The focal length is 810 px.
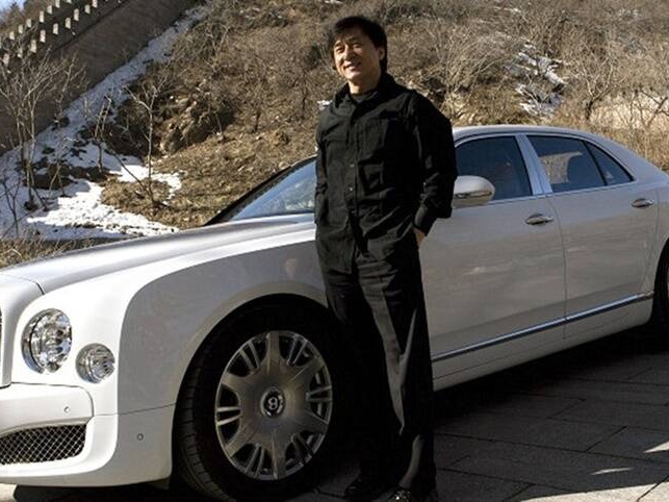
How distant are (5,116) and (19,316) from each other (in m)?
30.9

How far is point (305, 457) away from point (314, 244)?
0.90m

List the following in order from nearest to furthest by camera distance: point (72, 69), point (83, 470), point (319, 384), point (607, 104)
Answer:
1. point (83, 470)
2. point (319, 384)
3. point (607, 104)
4. point (72, 69)

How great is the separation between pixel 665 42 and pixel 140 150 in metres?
22.3

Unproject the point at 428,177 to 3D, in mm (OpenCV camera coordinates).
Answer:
(349, -273, 3006)

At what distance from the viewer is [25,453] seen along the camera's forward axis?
2.98 metres

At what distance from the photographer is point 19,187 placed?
27300 millimetres

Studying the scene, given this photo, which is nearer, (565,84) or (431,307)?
(431,307)

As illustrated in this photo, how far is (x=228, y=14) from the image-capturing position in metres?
40.0

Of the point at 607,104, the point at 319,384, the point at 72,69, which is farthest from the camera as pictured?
the point at 72,69

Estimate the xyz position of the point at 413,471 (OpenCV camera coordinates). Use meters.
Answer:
(0.30, 0.83, 3.06)

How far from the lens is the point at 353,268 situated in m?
3.11

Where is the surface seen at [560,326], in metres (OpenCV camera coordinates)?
(1.25, 0.42, 4.47)

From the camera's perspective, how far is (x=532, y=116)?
102 ft

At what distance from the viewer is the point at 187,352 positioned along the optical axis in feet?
9.82

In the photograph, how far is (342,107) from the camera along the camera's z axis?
3.21 m

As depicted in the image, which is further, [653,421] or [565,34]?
[565,34]

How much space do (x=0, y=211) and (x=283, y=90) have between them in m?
12.9

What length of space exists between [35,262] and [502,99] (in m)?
30.6

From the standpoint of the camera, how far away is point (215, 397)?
3.07m

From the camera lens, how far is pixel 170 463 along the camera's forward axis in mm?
2959

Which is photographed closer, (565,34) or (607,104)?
(607,104)

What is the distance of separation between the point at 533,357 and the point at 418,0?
39575 mm
